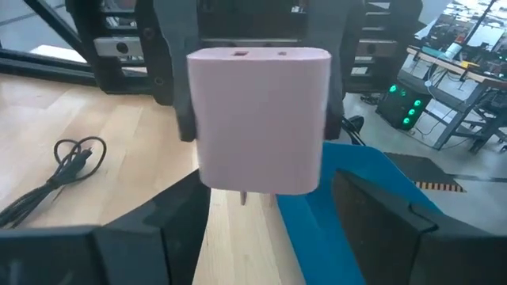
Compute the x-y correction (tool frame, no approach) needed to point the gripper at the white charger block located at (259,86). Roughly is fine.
left by 1 cm, up by 4 cm

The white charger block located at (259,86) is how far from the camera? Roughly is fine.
approx. 7 cm

